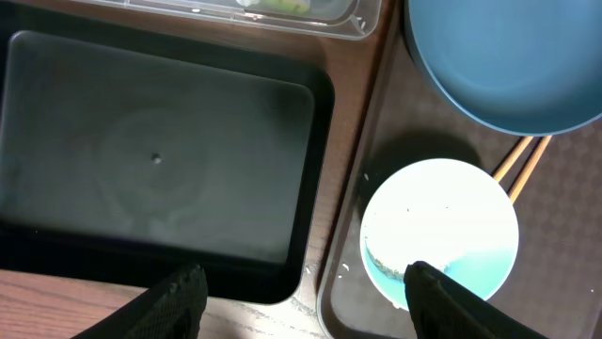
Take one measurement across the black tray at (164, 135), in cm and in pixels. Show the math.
Actual span ≈ 19.6 cm
Edge pixels: (123, 283), (170, 36)
Apparent span = √((170 − 123)² + (283 − 36)²) = 251 px
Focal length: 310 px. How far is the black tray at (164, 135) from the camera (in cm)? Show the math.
Distance = focal length × actual span / apparent span = 310 × 19.6 / 251 = 24.2 cm
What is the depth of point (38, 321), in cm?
27.0
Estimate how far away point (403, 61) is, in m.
0.269
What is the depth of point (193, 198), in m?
0.268
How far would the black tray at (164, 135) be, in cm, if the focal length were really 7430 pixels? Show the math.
Distance = focal length × actual span / apparent span = 7430 × 19.6 / 251 = 580.2 cm
